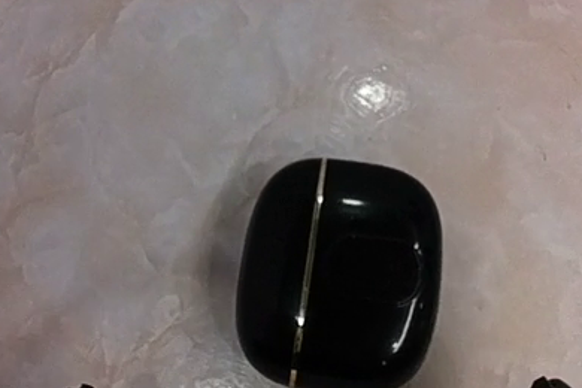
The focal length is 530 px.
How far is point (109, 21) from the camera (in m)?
0.160
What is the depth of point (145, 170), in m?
0.141
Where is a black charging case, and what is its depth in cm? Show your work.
Position in the image: (338, 291)
Opposite edges: (242, 265), (437, 289)
Apparent span = √((437 − 242)² + (289 − 265)²) = 196 px
Actual span ≈ 4.3 cm
Depth = focal length × actual span ÷ apparent span = 530 × 4.3 ÷ 196 = 11.6 cm
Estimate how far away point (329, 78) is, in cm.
15.1
